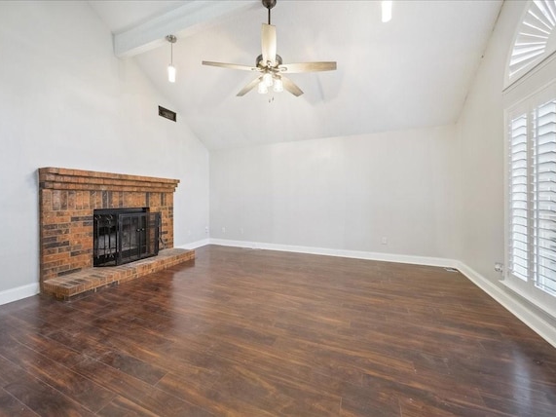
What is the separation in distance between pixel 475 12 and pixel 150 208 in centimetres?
518

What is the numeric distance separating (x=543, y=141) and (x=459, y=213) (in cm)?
218

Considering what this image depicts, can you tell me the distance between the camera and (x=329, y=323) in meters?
2.21

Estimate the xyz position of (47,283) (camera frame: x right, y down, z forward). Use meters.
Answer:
(-2.74, 0.88, 2.73)

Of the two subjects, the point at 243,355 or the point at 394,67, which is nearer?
the point at 243,355

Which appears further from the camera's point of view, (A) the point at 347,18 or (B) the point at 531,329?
(A) the point at 347,18

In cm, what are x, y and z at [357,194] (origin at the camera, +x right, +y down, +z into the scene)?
(151, -27, 467)

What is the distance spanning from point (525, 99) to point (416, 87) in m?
1.58

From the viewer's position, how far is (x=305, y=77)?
372cm

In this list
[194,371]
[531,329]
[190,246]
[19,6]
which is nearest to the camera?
[194,371]

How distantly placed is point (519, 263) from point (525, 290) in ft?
0.86

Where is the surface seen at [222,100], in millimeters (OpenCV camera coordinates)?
(-1051, -2014, 4459)

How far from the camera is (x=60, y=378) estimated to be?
146cm

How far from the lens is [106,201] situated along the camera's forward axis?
3.49 metres

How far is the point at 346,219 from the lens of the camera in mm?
4780

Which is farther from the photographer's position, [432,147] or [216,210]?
[216,210]

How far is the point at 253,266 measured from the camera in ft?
13.3

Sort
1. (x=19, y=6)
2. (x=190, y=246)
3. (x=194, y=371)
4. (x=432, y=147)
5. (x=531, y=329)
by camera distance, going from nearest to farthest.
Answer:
(x=194, y=371)
(x=531, y=329)
(x=19, y=6)
(x=432, y=147)
(x=190, y=246)

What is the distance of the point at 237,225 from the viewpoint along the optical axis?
5730mm

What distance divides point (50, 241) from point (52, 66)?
2.22 metres

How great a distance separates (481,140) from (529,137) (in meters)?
1.05

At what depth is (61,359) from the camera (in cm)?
164

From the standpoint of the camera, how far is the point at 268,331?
205 centimetres
